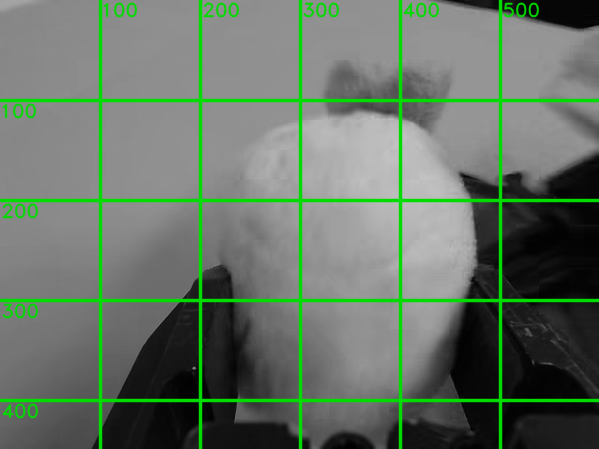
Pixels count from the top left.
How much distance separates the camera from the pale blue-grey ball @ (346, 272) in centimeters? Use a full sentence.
The camera is separated from the pale blue-grey ball @ (346, 272) by 6.9 cm.

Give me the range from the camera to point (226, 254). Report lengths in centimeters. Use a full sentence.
Point (226, 254) sits 7.9 cm from the camera.

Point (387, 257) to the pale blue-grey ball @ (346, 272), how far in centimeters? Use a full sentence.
A string stretched from point (387, 257) to the pale blue-grey ball @ (346, 272) would measure 0.8 cm.

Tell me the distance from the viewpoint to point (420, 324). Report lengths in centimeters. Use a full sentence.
Point (420, 324) is at a depth of 7.1 cm.

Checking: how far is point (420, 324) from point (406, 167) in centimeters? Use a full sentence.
In the real scene, point (420, 324) and point (406, 167) are separated by 3.1 cm, point to point.

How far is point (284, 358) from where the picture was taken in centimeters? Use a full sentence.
Looking through the camera, point (284, 358) is about 7.3 cm away.

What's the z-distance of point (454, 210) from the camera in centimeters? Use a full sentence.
The camera is separated from point (454, 210) by 7.5 cm.

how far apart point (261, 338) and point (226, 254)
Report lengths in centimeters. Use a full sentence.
The distance of point (261, 338) from point (226, 254) is about 1.9 cm.

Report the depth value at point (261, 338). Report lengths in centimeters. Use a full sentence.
Relative to the camera, point (261, 338) sits at a depth of 7.5 cm.

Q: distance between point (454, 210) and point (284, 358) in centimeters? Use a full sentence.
A straight line from point (454, 210) to point (284, 358) would be 4.5 cm long.

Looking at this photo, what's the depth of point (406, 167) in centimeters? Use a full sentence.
The distance from the camera to point (406, 167) is 7.5 cm.

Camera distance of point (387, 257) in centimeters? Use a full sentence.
Point (387, 257) appears at a camera distance of 6.9 cm.

